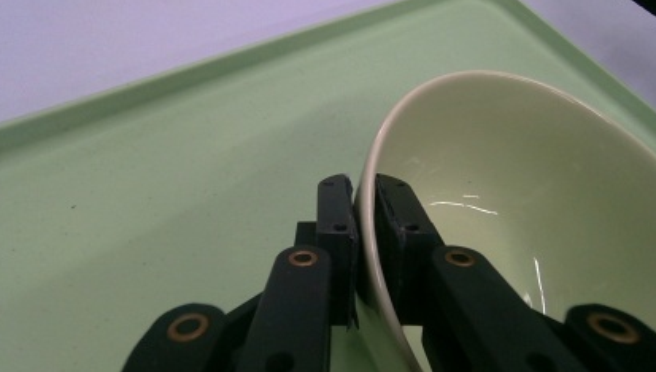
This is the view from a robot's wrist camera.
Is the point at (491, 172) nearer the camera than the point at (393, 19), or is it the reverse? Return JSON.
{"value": "point at (491, 172)"}
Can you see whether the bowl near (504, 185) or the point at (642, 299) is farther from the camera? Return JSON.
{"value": "bowl near (504, 185)"}
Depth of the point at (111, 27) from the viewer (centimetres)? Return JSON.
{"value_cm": 17}
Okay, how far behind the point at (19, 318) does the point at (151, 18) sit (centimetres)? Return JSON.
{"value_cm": 7}
